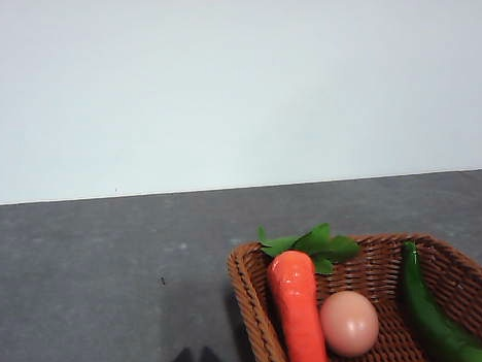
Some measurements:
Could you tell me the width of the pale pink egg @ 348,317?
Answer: ~4.0 centimeters
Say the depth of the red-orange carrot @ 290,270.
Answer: ~37.1 centimeters
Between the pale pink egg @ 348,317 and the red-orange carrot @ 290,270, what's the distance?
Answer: ~5.6 centimeters
